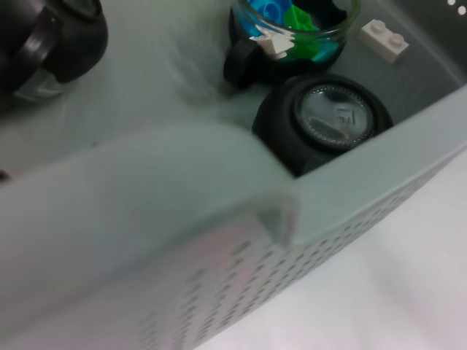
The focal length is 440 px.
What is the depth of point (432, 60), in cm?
30.9
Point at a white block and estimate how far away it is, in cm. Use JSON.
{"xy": [384, 39], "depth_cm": 30.4}
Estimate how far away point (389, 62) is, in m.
0.303
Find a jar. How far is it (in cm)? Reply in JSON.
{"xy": [295, 26], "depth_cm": 26.7}
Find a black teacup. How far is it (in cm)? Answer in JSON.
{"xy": [321, 120], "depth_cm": 21.7}
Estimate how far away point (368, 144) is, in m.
0.081
